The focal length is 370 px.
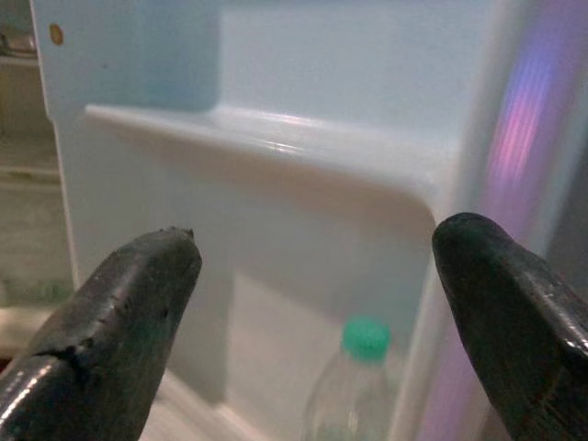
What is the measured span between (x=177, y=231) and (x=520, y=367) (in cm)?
8.0

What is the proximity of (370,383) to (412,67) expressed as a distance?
183 millimetres

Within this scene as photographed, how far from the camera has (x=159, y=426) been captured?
351 mm

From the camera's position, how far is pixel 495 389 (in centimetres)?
7.4

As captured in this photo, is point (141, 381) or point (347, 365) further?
point (347, 365)

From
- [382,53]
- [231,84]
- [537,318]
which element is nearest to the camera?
[537,318]

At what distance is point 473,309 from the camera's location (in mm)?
81

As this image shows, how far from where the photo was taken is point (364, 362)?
21.9cm

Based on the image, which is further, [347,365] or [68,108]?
[68,108]

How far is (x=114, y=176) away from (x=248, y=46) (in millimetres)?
187

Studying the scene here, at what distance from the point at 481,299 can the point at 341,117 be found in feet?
0.565

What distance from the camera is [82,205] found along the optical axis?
0.352 m

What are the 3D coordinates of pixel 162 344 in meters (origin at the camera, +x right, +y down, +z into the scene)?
(-0.026, 0.026, 0.075)

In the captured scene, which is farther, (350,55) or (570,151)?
(350,55)

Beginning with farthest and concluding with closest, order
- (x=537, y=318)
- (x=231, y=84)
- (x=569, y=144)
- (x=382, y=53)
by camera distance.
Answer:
(x=231, y=84), (x=382, y=53), (x=569, y=144), (x=537, y=318)

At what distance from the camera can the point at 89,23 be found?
0.310m

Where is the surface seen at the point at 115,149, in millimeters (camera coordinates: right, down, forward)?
(-165, -64, 344)

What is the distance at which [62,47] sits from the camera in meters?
0.304

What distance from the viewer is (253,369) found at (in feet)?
1.161

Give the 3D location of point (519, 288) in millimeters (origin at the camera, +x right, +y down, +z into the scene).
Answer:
(42, 13, 66)

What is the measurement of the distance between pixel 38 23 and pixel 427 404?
37.8 cm

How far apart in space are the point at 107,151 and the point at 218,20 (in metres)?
0.159

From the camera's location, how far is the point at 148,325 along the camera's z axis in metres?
0.068
